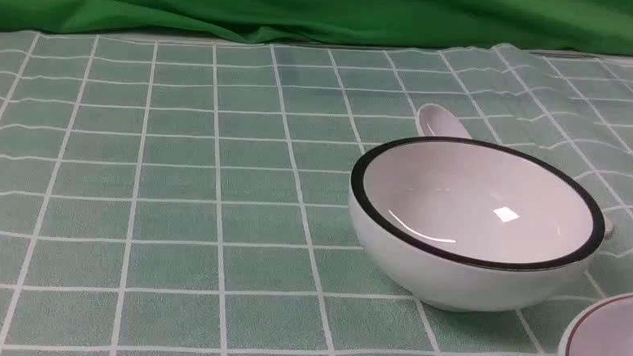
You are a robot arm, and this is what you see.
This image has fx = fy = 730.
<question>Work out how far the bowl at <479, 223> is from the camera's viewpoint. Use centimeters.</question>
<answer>About 37.6 cm.</answer>
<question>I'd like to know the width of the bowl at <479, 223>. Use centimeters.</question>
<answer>About 10.9 cm.</answer>
